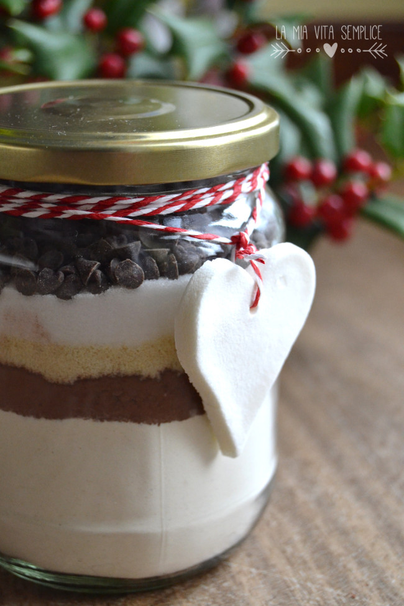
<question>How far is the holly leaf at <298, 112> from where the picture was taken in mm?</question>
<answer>Approx. 307 mm</answer>
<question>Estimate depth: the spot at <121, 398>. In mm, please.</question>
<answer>Approx. 221 mm</answer>
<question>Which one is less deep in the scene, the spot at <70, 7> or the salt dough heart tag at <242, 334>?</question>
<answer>The salt dough heart tag at <242, 334></answer>
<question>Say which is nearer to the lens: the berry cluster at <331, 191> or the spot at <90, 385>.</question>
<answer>The spot at <90, 385></answer>
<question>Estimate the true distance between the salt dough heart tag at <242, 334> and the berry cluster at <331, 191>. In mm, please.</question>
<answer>Approx. 114 mm</answer>
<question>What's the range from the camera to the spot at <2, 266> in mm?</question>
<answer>Approx. 217 mm</answer>
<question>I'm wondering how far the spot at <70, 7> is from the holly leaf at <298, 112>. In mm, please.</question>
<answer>Approx. 80 mm</answer>
